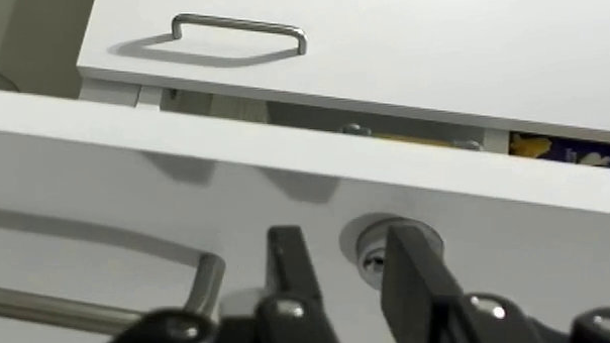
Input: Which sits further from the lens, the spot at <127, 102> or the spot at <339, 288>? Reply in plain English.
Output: the spot at <127, 102>
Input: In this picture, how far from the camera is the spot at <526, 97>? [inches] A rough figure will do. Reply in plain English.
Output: I'd estimate 23 inches.
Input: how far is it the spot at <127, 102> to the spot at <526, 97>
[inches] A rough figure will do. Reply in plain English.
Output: It comes to 12 inches.
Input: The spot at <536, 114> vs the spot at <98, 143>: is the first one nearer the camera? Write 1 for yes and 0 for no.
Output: 0
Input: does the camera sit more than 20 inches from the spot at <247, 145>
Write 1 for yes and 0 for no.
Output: 0
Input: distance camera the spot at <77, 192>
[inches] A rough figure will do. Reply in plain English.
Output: 8 inches from the camera.
